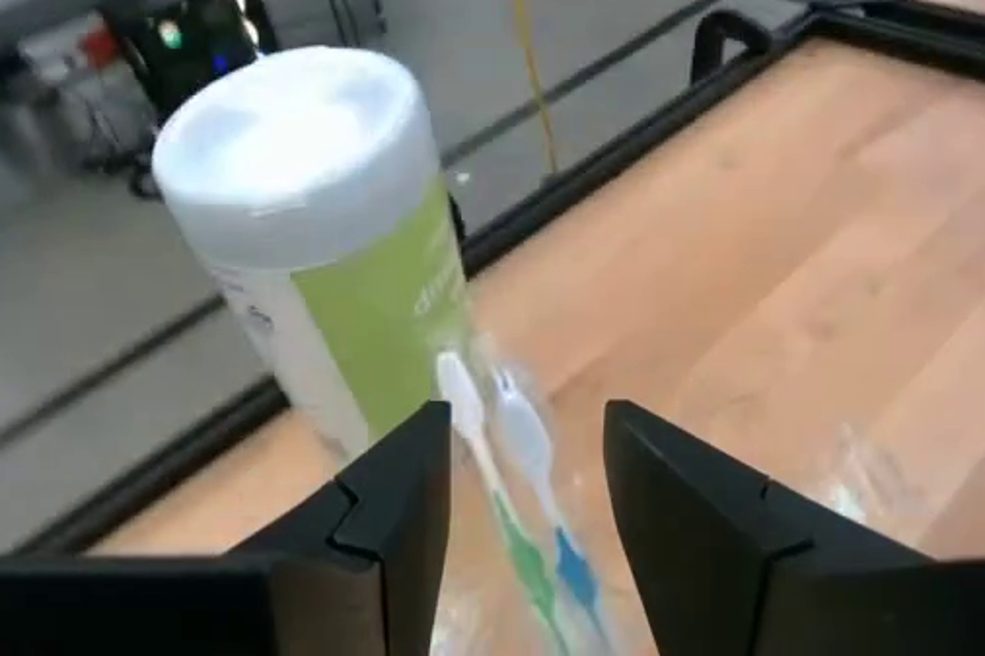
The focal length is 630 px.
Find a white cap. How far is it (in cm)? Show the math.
Position in the image: (294, 162)
Opposite edges: (178, 218), (422, 97)
Span in pixels = √((422 - 178)² + (218 - 97)²) = 272 px
Real span ≈ 9.9 cm
Depth = focal length · real span / span in pixels = 630 · 9.9 / 272 = 22.9 cm
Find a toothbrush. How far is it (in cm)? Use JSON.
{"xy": [464, 400], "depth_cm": 22.2}
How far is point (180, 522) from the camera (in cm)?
37.1
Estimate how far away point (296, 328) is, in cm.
25.3
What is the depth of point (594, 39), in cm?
236.6
